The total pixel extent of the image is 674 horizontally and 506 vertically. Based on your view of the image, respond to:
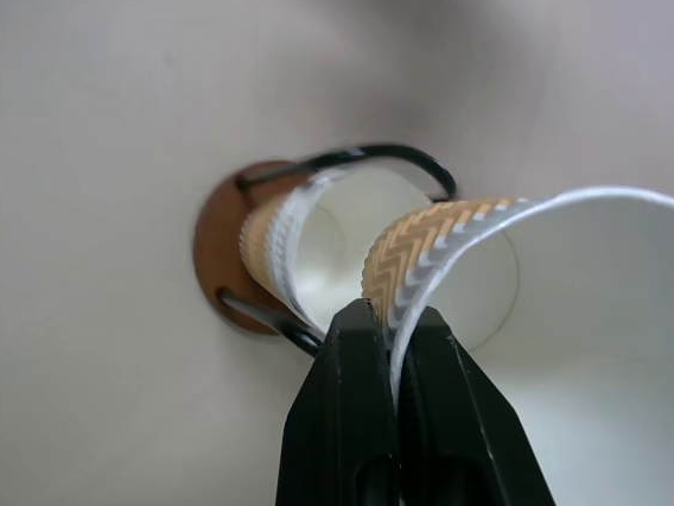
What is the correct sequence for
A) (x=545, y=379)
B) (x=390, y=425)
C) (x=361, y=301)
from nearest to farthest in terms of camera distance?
(x=390, y=425), (x=361, y=301), (x=545, y=379)

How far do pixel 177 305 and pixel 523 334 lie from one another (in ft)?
0.654

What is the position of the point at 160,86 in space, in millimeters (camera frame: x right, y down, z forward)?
(-96, -91, 253)

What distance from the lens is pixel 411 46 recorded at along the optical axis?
330mm

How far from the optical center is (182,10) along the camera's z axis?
0.833ft

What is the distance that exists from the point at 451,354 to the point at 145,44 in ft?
0.814

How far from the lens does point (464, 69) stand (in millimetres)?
358

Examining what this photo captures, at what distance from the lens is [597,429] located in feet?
0.354

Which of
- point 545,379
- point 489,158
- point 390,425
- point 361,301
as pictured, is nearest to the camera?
point 390,425

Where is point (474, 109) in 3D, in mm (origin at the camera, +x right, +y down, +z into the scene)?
(107, -112, 366)

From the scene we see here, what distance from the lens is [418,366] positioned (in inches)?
2.73

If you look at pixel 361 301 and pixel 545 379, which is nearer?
pixel 361 301

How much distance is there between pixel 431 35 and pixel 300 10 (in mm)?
105

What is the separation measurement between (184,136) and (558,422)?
22.9 centimetres

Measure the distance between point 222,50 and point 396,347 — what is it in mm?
245

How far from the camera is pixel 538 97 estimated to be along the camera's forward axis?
0.402 meters

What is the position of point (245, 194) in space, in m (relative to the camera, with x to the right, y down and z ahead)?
(-0.054, -0.034, 0.274)

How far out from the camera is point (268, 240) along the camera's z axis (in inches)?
9.18

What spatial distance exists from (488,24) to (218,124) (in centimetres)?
23.6

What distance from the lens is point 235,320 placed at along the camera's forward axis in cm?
28.4

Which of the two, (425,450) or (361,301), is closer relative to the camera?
(425,450)

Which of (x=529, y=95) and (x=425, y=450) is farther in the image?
(x=529, y=95)

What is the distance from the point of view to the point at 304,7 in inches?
11.33
